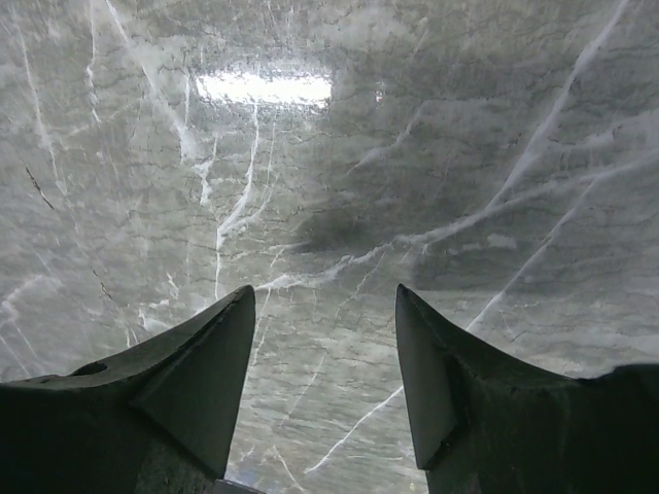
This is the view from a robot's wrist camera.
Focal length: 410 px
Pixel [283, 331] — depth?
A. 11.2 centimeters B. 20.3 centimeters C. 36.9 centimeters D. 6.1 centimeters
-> B.
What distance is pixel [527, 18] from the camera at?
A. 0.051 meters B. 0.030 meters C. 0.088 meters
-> C.
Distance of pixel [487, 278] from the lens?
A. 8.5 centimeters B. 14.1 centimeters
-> B.
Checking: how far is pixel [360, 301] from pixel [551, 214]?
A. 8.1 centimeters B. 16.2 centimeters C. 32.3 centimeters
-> A.
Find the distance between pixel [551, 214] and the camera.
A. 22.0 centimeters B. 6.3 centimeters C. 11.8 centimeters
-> C.
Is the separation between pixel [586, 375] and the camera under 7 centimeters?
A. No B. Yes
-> A.
